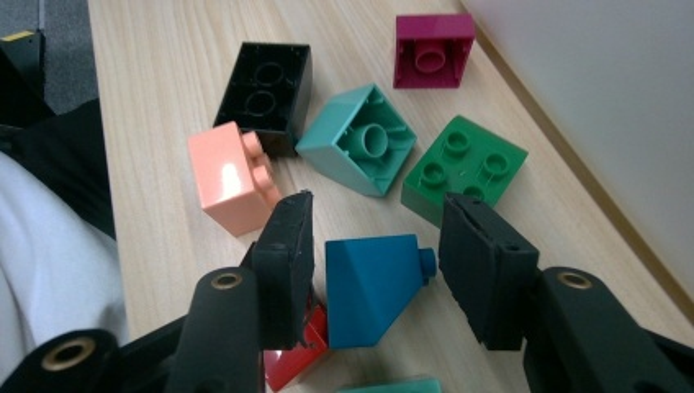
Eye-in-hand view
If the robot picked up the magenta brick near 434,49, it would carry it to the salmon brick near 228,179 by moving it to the left in the frame.
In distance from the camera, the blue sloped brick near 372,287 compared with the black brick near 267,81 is closer.
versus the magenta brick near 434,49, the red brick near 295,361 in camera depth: closer
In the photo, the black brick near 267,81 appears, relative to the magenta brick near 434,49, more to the left.
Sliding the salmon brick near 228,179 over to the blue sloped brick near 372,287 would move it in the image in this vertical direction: down.
